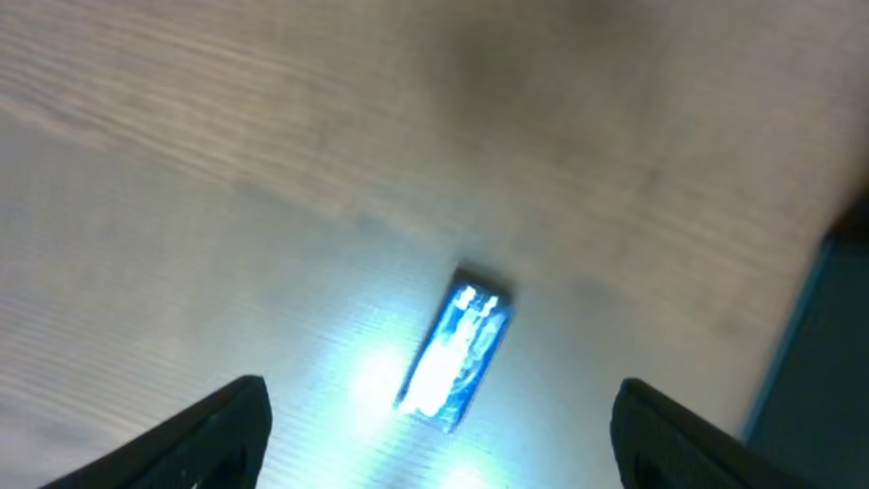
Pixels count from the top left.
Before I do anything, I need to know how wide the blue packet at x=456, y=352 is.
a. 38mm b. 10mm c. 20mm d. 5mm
a

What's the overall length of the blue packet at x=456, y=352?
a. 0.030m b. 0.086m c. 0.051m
b

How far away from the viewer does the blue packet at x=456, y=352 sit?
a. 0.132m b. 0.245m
b

